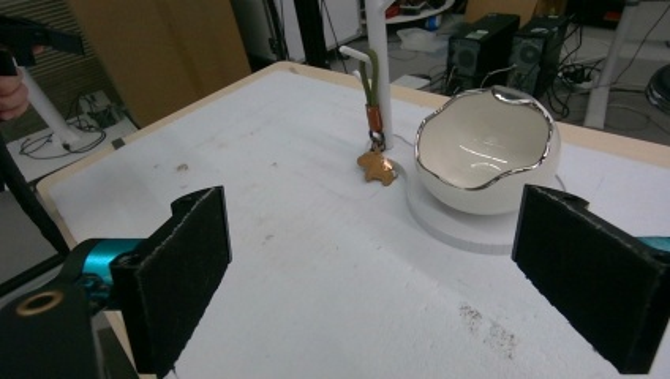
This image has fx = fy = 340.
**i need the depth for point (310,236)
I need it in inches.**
approximately 15.2 in

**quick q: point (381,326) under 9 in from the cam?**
no

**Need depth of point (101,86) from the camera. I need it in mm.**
approximately 2192 mm

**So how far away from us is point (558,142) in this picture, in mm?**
approximately 303 mm

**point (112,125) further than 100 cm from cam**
yes

